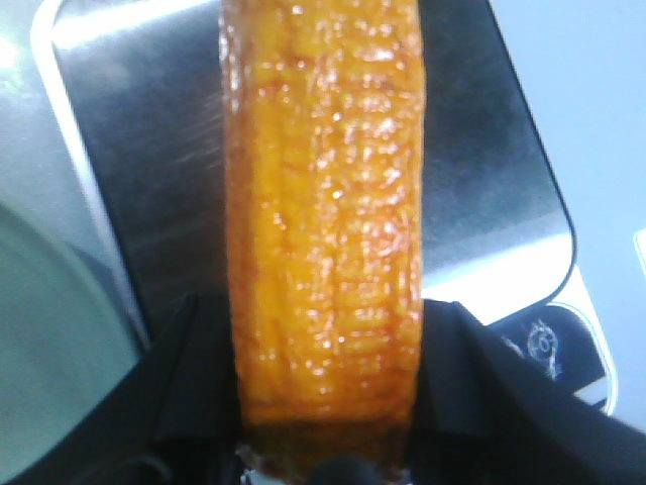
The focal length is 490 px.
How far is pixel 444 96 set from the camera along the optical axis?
0.526 ft

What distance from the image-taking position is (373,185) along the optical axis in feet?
0.270

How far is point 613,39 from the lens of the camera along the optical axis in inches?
8.81

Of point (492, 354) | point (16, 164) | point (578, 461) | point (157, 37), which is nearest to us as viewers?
point (578, 461)

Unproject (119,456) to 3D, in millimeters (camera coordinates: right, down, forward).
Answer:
(-28, 33, 69)

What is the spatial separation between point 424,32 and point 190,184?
8.9cm

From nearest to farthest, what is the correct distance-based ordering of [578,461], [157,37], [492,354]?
1. [578,461]
2. [492,354]
3. [157,37]

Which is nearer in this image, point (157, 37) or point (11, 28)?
point (157, 37)

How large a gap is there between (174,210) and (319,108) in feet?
0.236

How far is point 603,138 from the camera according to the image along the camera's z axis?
217 mm

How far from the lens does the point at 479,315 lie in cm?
15.6

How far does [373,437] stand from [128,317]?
83mm

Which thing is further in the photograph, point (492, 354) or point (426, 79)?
point (426, 79)

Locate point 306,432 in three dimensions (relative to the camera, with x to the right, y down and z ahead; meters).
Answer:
(-0.003, 0.035, 0.083)

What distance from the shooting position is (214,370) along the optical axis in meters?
0.086

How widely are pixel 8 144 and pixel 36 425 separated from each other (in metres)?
0.089

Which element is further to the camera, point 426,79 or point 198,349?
point 426,79

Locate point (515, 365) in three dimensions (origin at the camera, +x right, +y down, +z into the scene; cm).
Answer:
(3.2, 2.4, 8.4)

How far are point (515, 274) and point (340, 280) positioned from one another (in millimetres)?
99

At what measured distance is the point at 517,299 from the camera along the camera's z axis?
160 millimetres

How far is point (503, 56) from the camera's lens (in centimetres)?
16.7

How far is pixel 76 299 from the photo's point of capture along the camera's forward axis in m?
0.146

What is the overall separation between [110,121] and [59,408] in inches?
3.49
